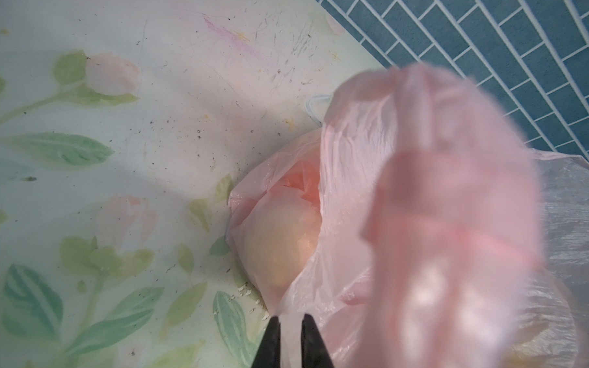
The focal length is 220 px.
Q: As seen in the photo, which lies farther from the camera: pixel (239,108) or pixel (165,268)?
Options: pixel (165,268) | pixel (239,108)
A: pixel (239,108)
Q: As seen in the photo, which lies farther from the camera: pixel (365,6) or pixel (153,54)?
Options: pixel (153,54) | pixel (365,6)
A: pixel (365,6)
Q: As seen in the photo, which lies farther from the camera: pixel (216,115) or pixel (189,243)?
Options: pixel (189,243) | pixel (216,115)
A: pixel (216,115)
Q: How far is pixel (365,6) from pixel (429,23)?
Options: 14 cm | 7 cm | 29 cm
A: 14 cm
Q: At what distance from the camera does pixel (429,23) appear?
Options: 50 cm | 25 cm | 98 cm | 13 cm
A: 50 cm
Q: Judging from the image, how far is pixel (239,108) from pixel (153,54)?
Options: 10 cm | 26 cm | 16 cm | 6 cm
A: 10 cm
